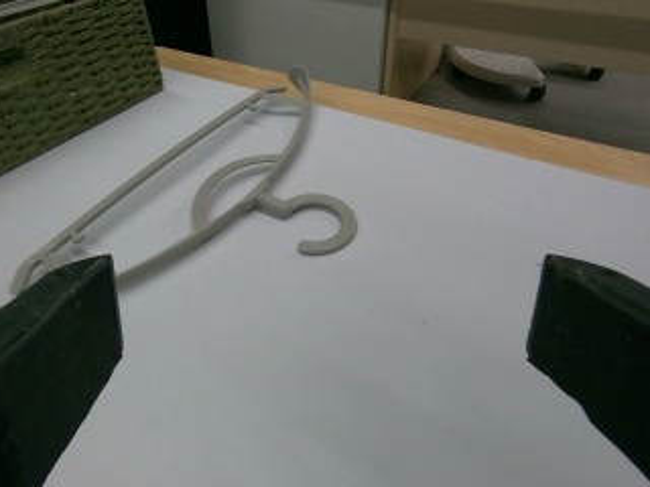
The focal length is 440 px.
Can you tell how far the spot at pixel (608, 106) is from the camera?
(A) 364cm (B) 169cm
B
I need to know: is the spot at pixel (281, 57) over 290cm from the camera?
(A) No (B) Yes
A
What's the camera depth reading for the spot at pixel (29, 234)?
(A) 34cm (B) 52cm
A
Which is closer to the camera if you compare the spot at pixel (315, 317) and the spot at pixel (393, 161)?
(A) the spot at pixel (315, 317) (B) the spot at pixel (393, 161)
A
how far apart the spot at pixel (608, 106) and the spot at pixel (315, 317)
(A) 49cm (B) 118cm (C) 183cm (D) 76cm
C
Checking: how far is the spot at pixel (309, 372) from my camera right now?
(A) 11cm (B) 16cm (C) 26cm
C
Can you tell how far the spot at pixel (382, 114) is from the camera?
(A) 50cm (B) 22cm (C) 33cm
A
